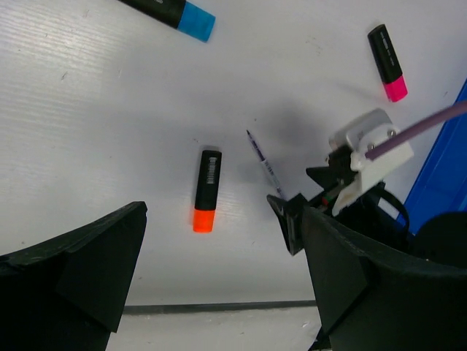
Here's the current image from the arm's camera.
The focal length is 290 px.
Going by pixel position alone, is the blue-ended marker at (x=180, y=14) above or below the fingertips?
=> In the shot, the blue-ended marker at (x=180, y=14) is above the fingertips.
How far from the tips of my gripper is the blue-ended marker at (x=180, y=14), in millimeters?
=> Distance is 214 mm.
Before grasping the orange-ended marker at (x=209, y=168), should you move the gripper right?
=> no
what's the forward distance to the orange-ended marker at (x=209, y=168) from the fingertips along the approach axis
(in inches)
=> 5.6 in from the fingertips.
